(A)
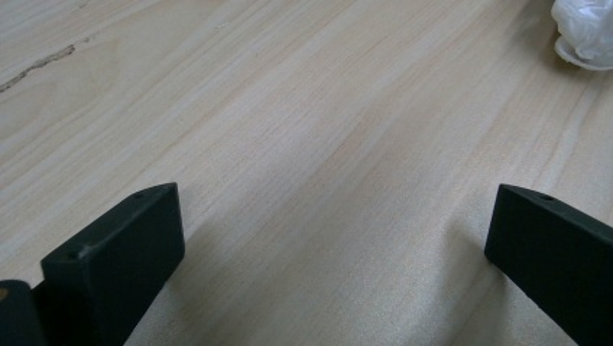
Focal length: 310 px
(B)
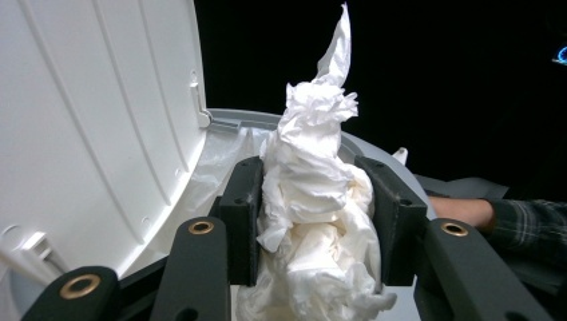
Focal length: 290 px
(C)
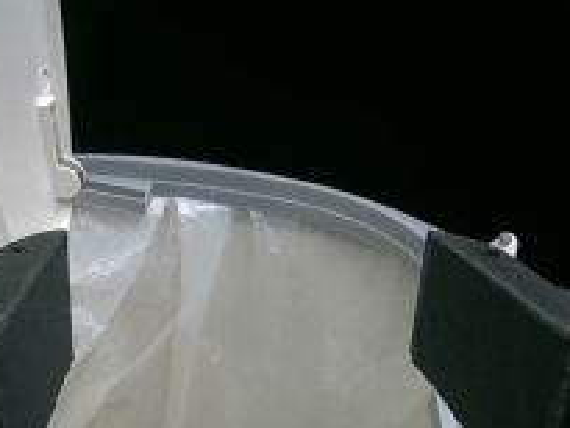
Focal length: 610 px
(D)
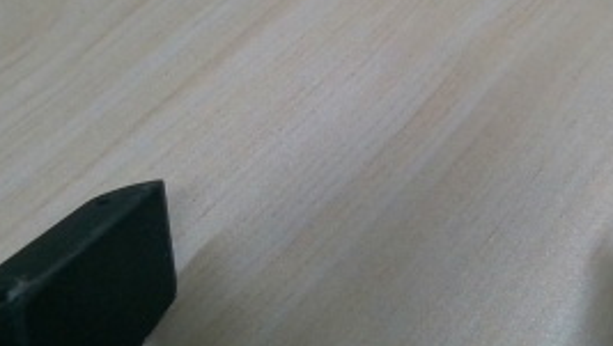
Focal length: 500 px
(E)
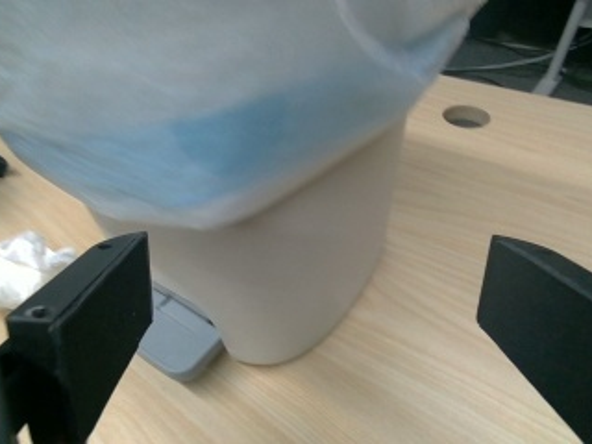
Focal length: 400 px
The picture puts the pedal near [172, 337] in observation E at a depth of 24.1 centimetres.
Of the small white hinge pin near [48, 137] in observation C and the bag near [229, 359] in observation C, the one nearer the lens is the small white hinge pin.
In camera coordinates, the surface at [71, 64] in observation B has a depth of 11.1 centimetres.
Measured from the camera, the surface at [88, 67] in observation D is 13.2 centimetres away.
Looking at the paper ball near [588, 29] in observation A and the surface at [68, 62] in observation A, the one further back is the surface at [68, 62] in observation A.
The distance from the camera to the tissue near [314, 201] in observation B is 8.1 centimetres.
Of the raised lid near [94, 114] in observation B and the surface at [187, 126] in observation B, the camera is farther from the surface at [187, 126] in observation B.
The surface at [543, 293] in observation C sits 8.6 centimetres from the camera.
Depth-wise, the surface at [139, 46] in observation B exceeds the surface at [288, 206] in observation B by 6.7 centimetres.
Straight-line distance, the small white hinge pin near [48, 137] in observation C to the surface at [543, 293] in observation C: 15.1 centimetres.
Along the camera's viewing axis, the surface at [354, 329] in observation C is 22.2 centimetres out.
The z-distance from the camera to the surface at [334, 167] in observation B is 8.2 centimetres.
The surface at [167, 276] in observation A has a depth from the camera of 7.8 centimetres.
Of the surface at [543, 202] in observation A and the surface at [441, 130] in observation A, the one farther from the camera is the surface at [441, 130] in observation A.
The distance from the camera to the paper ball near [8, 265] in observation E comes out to 27.6 centimetres.
